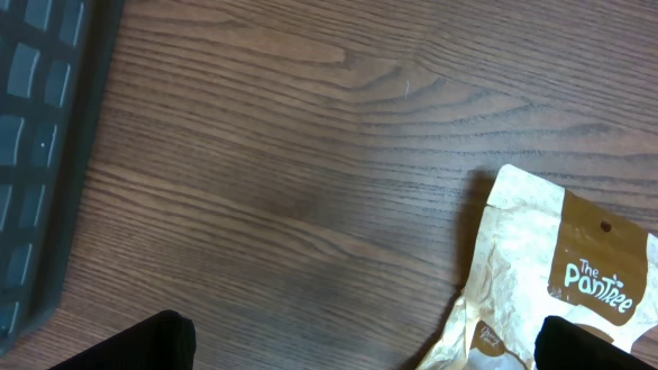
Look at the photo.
Which way, left or right, should the view swing so the shot moves off the packet at (567, 263) and onto the dark grid at (24, 176)?
left

Counting pixel columns from the left edge, does the packet at (567, 263) sit in a higher-numbered column than the dark grid at (24, 176)?
yes

